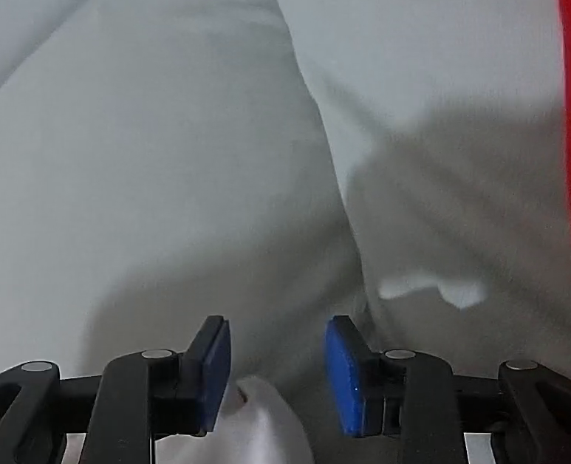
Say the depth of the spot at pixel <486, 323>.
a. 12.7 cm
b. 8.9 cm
a.
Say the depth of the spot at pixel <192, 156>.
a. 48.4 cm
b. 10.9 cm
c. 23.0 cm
c.
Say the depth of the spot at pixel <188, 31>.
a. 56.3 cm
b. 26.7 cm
b.
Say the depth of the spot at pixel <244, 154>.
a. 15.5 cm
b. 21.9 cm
b.
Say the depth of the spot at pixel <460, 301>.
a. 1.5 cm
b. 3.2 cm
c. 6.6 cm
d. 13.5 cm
d.
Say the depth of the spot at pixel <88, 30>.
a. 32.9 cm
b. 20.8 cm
a.
